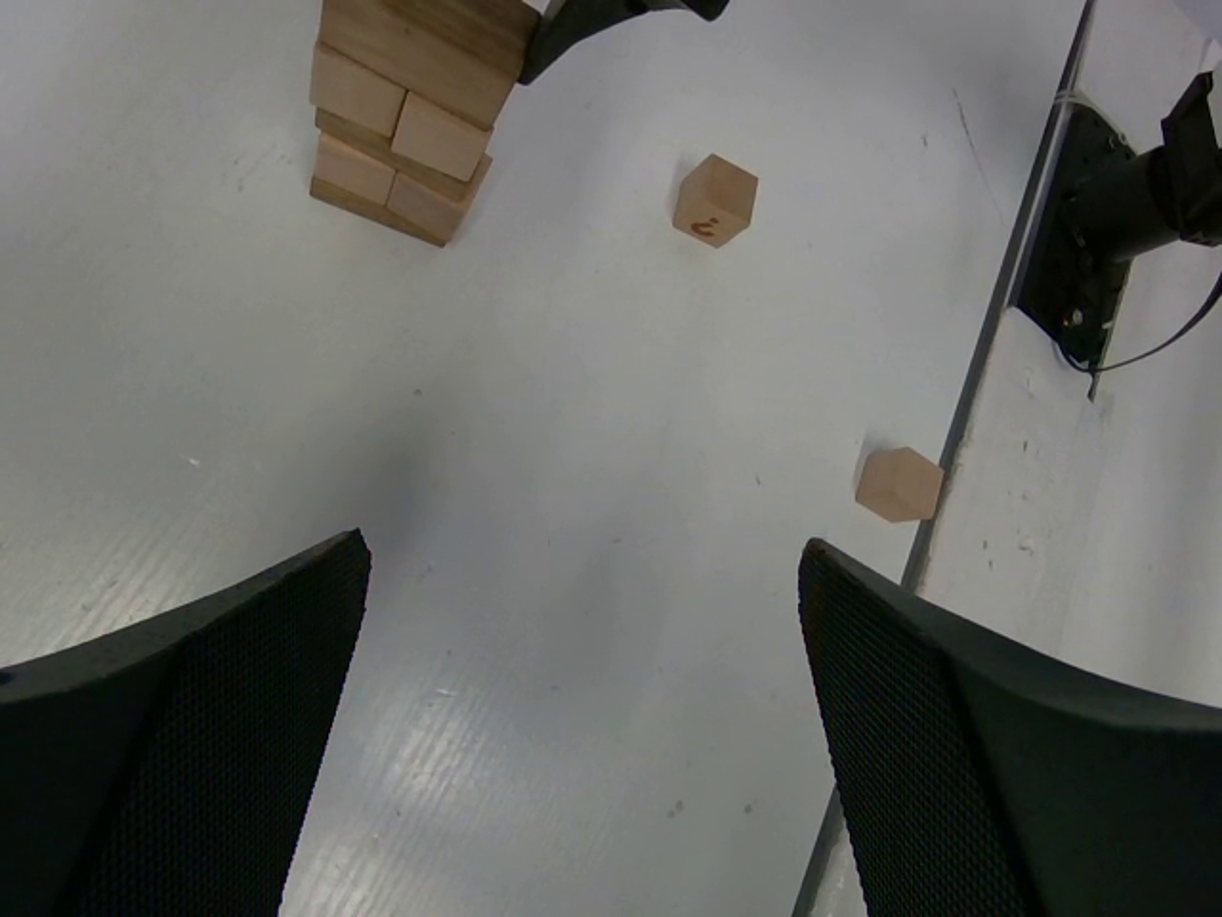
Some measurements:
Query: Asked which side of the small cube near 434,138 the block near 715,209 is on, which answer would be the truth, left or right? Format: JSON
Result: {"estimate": "right"}
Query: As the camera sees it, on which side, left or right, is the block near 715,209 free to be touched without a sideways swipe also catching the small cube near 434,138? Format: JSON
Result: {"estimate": "right"}
